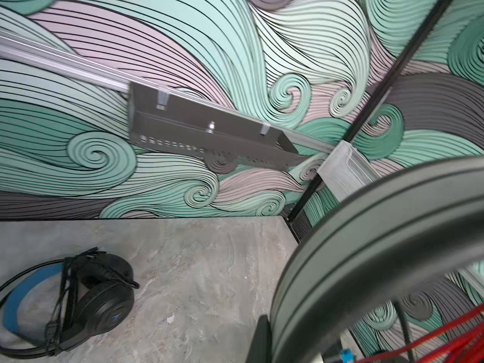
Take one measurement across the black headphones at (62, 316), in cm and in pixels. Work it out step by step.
Real size: about 18.0 cm
Edge pixels: (40, 264), (75, 346)
Size in pixels = sqrt((75 - 40)^2 + (346 - 264)^2) = 89 px
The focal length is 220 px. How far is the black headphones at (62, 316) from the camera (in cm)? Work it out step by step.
Depth = focal length * real size / size in pixels = 220 * 18.0 / 89 = 44.5 cm
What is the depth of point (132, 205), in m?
0.672
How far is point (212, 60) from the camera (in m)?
0.507
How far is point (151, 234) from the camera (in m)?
0.669
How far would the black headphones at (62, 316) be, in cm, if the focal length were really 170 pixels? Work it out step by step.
Depth = focal length * real size / size in pixels = 170 * 18.0 / 89 = 34.4 cm
